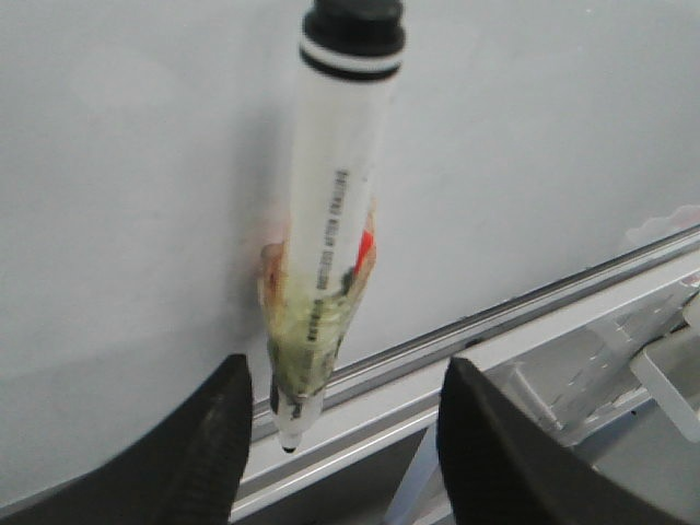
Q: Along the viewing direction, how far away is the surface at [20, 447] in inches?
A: Roughly 5.6 inches.
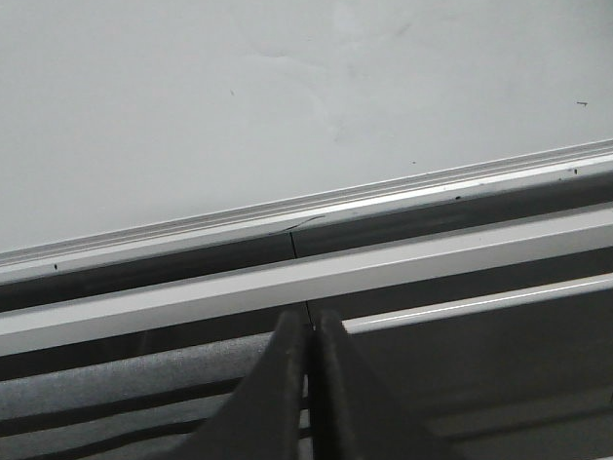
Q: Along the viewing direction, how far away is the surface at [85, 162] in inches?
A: Roughly 9.1 inches.
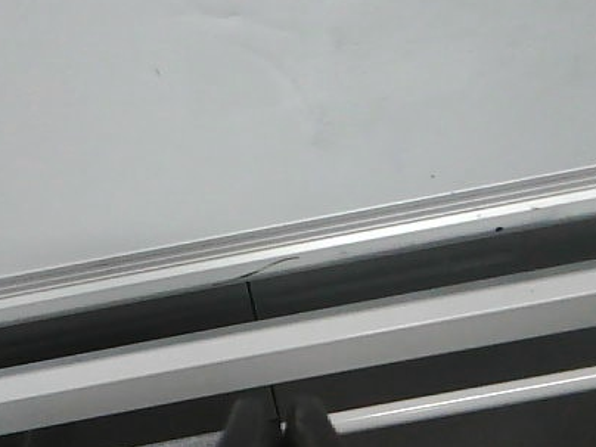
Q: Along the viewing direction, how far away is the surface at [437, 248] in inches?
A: Roughly 10.5 inches.
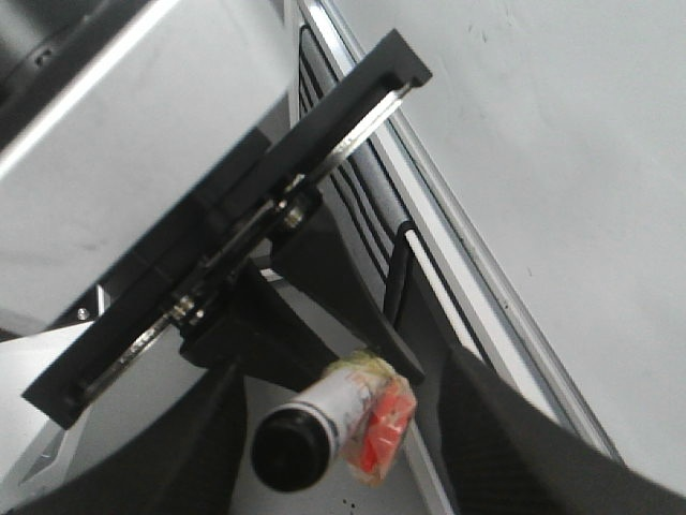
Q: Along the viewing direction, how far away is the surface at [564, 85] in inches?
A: Roughly 10.3 inches.
